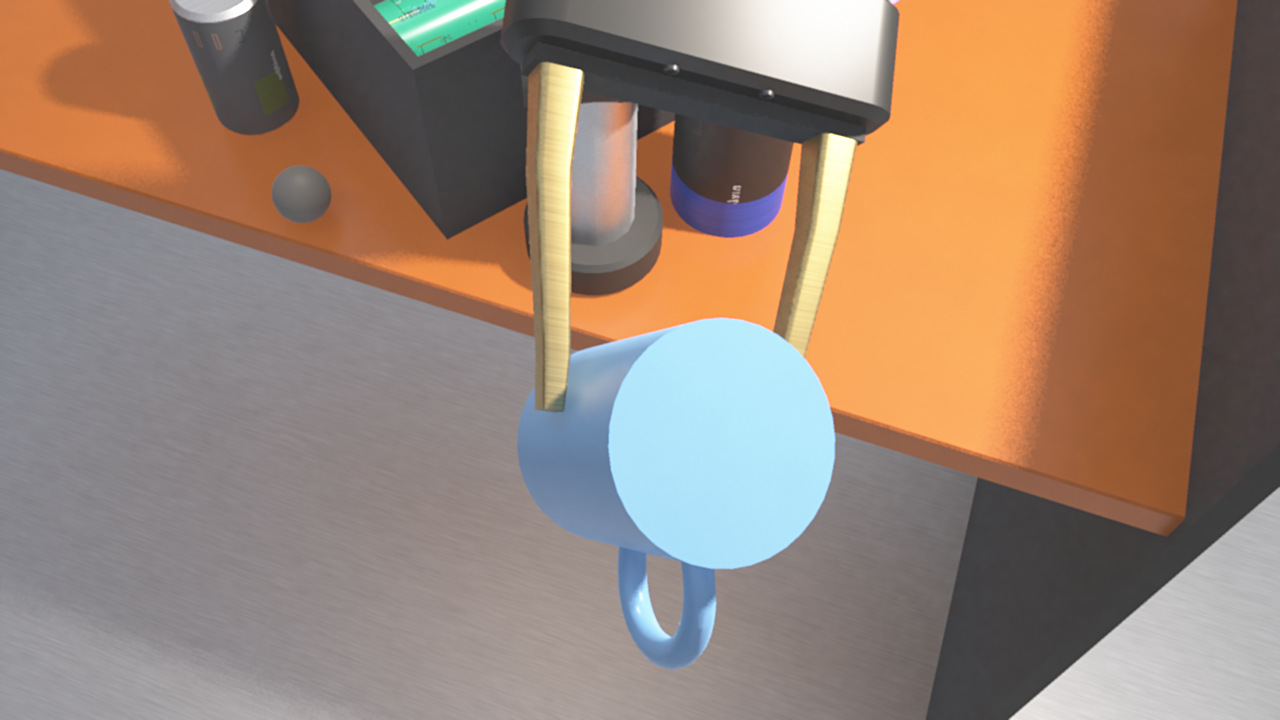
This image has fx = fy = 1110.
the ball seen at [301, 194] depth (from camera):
81 centimetres
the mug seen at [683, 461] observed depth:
31 centimetres
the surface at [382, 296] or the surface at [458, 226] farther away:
the surface at [382, 296]
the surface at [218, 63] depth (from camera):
82 centimetres
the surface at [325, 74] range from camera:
90 centimetres
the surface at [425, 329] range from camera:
172 centimetres
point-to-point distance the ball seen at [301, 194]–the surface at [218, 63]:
12 centimetres
